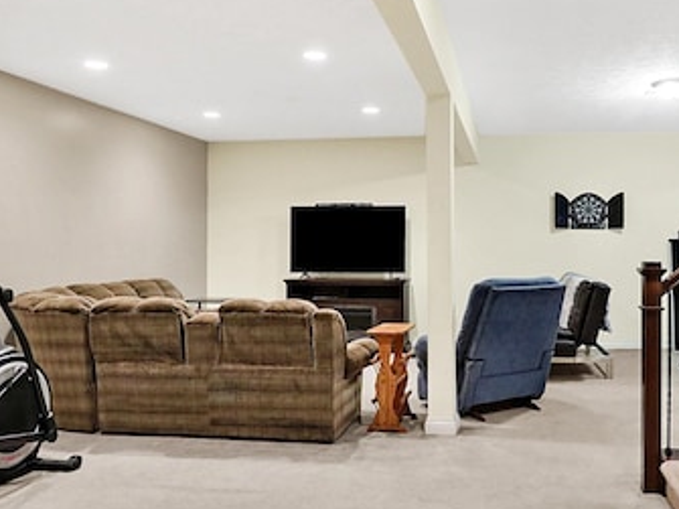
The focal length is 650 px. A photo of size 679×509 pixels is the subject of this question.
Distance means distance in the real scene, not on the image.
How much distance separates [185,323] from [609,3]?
3194mm

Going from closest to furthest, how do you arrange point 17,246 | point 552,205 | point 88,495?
point 88,495 < point 17,246 < point 552,205

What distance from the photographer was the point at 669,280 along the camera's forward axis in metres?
2.93

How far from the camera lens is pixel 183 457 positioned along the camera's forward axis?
392 cm

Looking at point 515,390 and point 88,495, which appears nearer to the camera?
point 88,495

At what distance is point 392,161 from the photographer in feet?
26.5

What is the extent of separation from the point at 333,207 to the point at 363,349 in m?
3.87

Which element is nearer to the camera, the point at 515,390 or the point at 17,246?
the point at 515,390

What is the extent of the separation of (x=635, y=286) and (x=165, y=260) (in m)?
5.47

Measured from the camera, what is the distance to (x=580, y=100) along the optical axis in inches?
232

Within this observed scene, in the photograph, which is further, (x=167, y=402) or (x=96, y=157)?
(x=96, y=157)

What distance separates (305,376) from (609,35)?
9.77 ft

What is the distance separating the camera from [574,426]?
4.16 m

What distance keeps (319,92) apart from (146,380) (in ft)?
9.54

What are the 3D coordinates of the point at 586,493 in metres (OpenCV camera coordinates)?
(1.19, 1.15, 2.99)

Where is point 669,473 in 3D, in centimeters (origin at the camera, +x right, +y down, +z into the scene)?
(152, 101, 281)

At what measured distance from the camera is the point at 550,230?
7.63 metres

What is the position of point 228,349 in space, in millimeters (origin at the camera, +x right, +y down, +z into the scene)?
(-649, 574, 4125)

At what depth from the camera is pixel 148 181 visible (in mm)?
7538

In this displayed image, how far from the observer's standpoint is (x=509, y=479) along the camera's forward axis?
327cm

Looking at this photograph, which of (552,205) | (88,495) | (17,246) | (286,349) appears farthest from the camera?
(552,205)

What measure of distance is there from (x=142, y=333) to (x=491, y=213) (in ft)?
15.7

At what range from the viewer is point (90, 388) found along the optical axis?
4.50 metres
